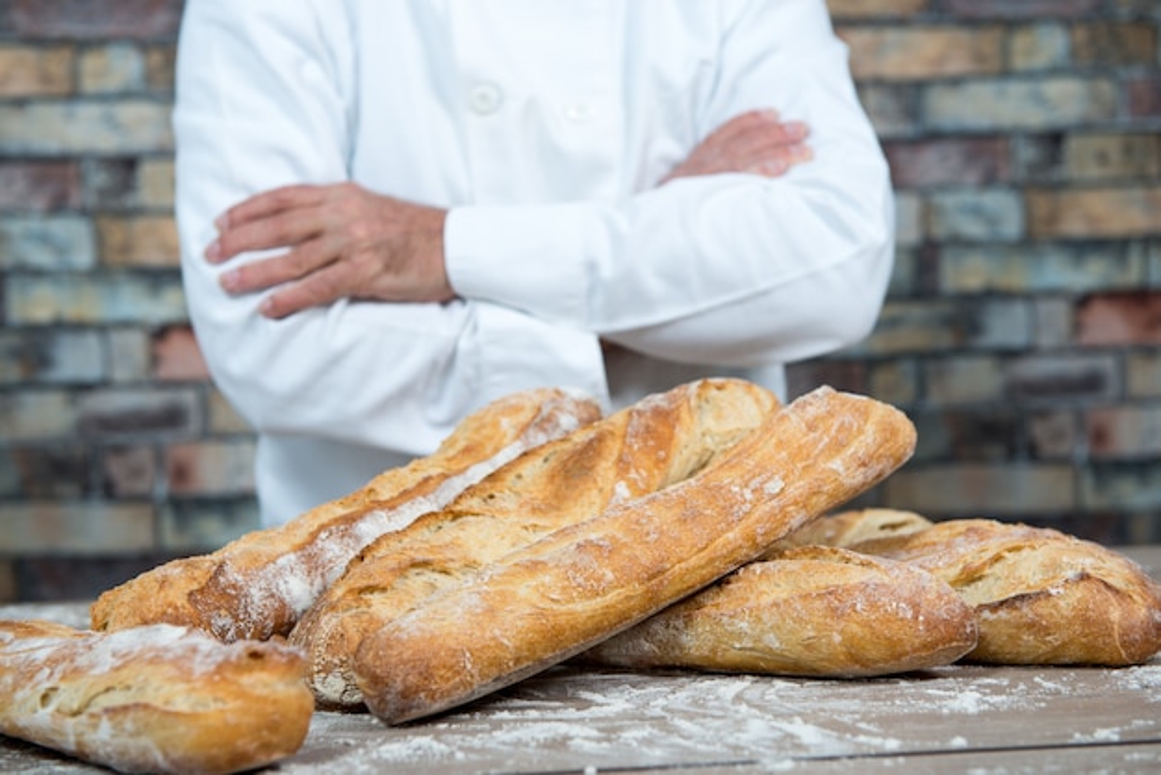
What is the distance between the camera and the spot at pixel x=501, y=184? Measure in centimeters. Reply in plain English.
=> The spot at pixel x=501, y=184 sits about 201 centimetres away.
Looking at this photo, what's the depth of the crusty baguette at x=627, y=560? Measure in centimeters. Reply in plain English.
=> It's about 145 centimetres away.
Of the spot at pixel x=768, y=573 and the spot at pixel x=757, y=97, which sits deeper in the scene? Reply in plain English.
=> Probably the spot at pixel x=757, y=97.
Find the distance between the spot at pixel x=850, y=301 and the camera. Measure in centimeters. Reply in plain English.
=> About 194 centimetres.
